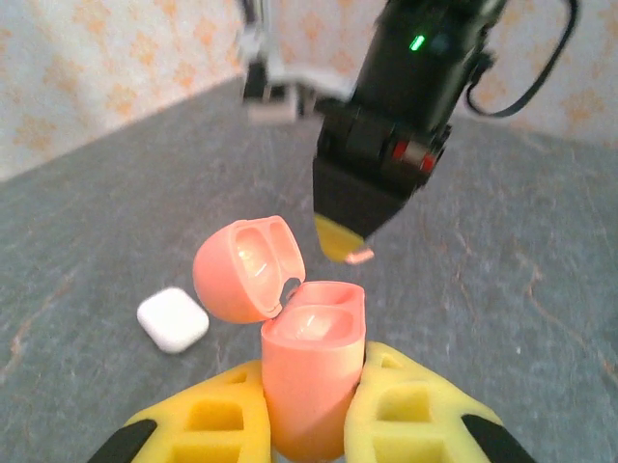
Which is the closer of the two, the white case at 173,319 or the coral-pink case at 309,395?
the coral-pink case
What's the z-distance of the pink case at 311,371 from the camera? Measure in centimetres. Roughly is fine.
about 7 centimetres
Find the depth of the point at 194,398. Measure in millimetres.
about 69 millimetres
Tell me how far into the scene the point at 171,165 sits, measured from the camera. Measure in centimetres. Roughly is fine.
about 53 centimetres
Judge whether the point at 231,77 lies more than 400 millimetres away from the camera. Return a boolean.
true
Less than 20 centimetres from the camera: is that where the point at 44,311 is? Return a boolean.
false
